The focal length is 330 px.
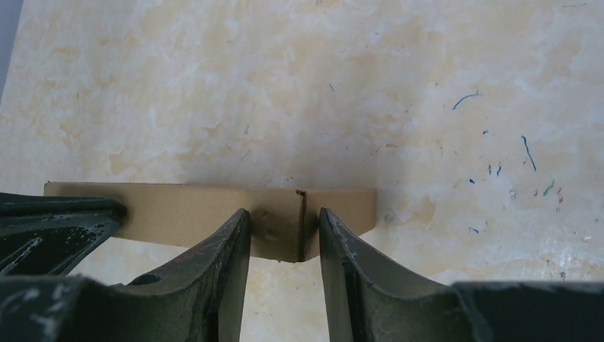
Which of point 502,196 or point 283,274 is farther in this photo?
point 283,274

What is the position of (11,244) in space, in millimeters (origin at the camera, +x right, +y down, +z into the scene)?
(-136, 35, 149)

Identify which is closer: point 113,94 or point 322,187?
point 322,187

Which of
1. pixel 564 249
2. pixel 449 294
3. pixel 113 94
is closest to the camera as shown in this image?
pixel 449 294

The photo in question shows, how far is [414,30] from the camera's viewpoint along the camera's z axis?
0.259 meters

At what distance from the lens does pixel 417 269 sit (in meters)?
0.242

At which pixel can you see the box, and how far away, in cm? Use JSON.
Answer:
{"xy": [201, 206], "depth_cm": 16.2}

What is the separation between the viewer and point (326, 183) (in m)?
0.278

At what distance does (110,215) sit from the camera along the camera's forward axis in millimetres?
179

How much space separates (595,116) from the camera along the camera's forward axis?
207 mm

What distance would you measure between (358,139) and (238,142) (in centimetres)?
11.9

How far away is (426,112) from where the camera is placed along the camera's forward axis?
0.250 metres

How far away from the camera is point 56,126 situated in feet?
1.495

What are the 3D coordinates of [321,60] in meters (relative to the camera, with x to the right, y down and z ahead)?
(0.017, -0.097, 0.290)

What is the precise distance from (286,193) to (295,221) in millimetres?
13

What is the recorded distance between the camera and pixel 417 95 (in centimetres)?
25.4

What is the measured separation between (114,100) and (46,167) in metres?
0.161

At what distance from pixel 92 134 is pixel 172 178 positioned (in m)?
0.158
